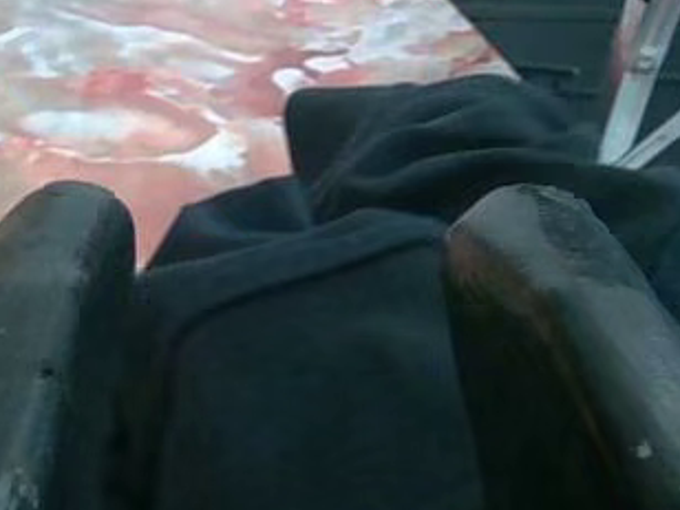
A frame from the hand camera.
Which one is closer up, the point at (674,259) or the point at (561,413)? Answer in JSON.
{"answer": "point at (561,413)"}
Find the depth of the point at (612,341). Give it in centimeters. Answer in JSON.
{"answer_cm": 7.1}
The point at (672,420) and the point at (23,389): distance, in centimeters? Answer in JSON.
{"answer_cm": 4.6}
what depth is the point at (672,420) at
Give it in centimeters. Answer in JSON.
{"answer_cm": 6.6}
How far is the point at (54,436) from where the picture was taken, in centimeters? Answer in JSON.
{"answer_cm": 6.1}
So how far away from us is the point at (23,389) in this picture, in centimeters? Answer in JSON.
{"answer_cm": 6.2}
